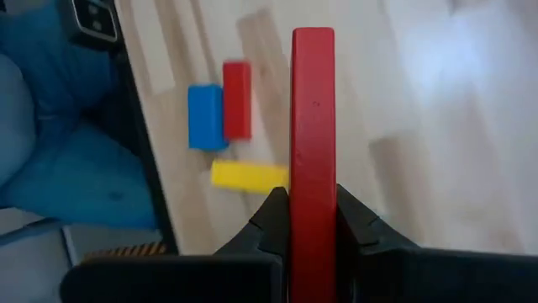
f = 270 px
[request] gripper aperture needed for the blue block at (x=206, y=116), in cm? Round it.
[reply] Around 3 cm, I'd say.
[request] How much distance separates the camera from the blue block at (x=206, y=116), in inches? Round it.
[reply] That's 10 in.
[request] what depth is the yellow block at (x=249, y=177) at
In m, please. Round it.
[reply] Looks like 0.26 m.
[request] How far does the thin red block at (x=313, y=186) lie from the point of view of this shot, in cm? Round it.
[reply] Roughly 8 cm from the viewpoint.
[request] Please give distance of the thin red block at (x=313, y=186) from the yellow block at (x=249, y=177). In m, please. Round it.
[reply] Roughly 0.18 m.
